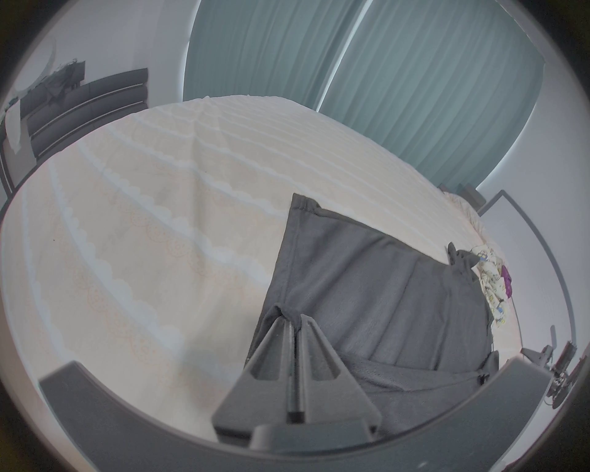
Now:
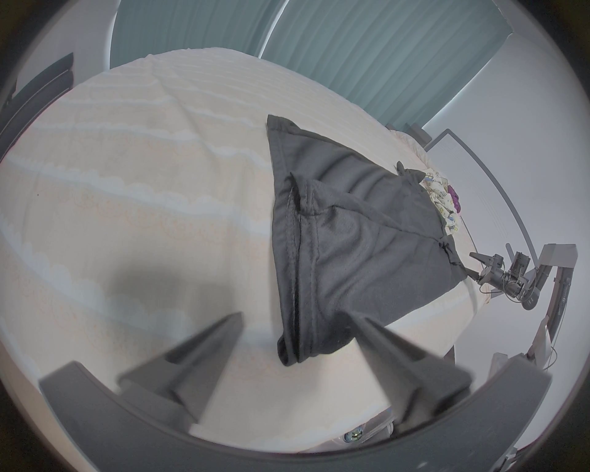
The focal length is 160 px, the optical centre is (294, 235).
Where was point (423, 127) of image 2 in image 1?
[477, 188]
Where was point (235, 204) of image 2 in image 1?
[205, 338]
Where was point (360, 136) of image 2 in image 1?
[410, 211]
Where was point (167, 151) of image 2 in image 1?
[159, 244]
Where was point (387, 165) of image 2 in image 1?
[437, 249]
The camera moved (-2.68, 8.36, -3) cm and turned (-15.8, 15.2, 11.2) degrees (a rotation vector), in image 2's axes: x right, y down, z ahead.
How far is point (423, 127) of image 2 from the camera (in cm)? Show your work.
Match in image 1: (477, 188)
Lens distortion: too large to triangulate
Depth ≈ 129.6 cm
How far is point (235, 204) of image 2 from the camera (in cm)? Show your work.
Match in image 1: (205, 338)
Lens distortion: too large to triangulate
Depth ≈ 12.0 cm
